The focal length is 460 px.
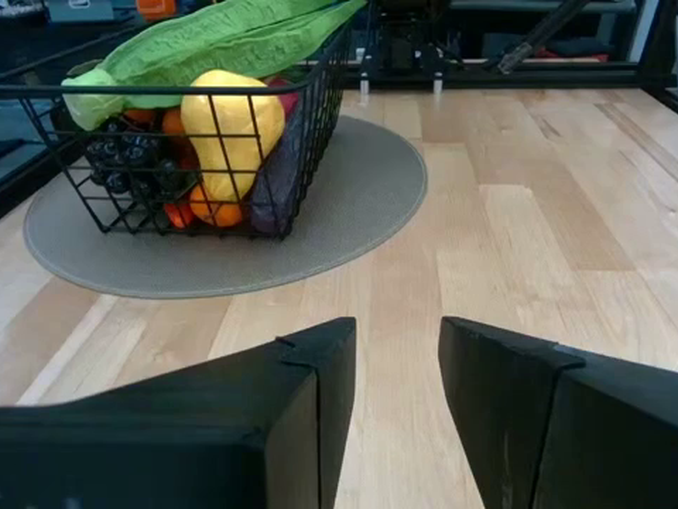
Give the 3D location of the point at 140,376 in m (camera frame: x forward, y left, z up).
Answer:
(0.284, 0.121, -0.075)

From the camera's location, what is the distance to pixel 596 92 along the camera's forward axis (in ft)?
2.366

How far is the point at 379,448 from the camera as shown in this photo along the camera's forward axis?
0.775 feet

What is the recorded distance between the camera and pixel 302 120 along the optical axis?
0.372m

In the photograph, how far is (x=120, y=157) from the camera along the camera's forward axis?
0.386 metres

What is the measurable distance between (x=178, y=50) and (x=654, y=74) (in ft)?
2.366

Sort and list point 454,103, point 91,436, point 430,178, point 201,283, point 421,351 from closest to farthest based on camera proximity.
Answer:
point 91,436
point 421,351
point 201,283
point 430,178
point 454,103

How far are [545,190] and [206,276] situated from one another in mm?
339

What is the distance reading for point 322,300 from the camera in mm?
337

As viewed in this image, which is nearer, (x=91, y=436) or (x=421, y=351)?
(x=91, y=436)

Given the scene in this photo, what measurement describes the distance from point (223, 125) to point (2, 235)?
25.3cm

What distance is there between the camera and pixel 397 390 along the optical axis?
0.875 ft

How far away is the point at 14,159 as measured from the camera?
2640 millimetres

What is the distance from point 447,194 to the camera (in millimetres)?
461

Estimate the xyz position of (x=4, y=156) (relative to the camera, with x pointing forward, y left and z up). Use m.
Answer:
(2.708, 1.931, 0.568)

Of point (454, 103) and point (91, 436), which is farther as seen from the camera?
point (454, 103)

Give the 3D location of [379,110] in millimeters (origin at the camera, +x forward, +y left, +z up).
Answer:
(670, -60, 210)

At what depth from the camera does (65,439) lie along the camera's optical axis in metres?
0.040

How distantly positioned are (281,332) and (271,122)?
0.535ft

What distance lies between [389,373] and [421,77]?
0.567 metres

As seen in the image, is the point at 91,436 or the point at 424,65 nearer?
the point at 91,436

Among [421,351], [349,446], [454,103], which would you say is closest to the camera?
[349,446]

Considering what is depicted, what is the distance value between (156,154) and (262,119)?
10.0 cm
